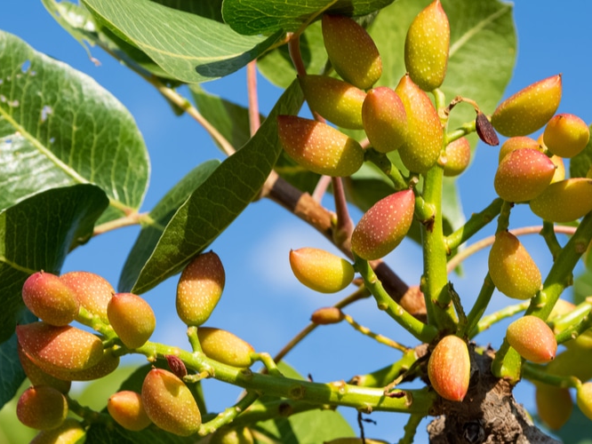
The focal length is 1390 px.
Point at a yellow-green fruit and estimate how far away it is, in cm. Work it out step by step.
Location: (419, 128)
Endpoints: (408, 75), (425, 170)
Size in the image = √((425 - 408)² + (170 - 75)²) = 97 px
True size ≈ 2.0 cm
Depth = focal length × true size / size in the image = 1390 × 2.0 / 97 = 28.7 cm
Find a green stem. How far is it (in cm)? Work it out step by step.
Location: (299, 387)
Endpoints: (136, 350), (427, 408)
Size in the image = √((427 - 136)² + (408 - 350)²) = 297 px
True size ≈ 6.4 cm
Depth = focal length × true size / size in the image = 1390 × 6.4 / 297 = 30.0 cm
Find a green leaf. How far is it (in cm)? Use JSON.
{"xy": [23, 122], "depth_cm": 37.9}
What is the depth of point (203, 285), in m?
0.299
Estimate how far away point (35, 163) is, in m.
0.380
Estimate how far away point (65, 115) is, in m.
0.382
